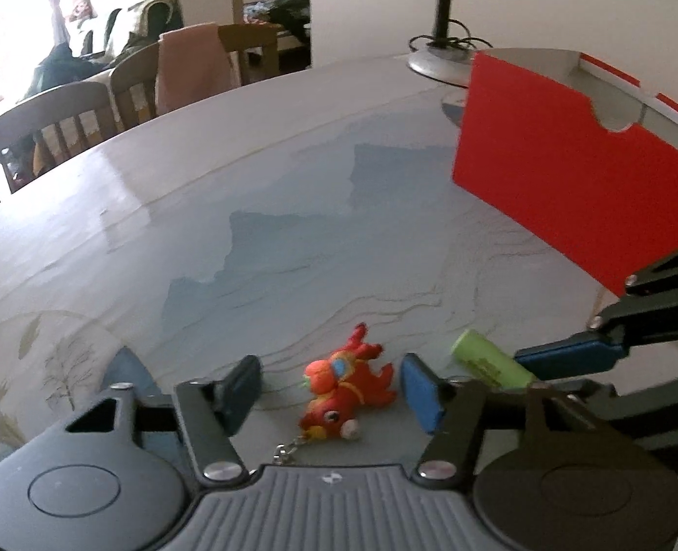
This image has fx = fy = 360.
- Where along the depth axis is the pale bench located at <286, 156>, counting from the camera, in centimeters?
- Around 31.9 centimeters.
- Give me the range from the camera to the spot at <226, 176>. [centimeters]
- Roughly 29.9 centimeters.
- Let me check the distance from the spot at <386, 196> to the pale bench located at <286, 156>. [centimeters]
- Straight line: 11.9 centimeters.
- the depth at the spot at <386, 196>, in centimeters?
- Roughly 25.2 centimeters.
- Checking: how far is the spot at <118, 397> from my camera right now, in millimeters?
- About 79 millimeters from the camera.
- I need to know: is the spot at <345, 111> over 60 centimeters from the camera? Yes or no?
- no
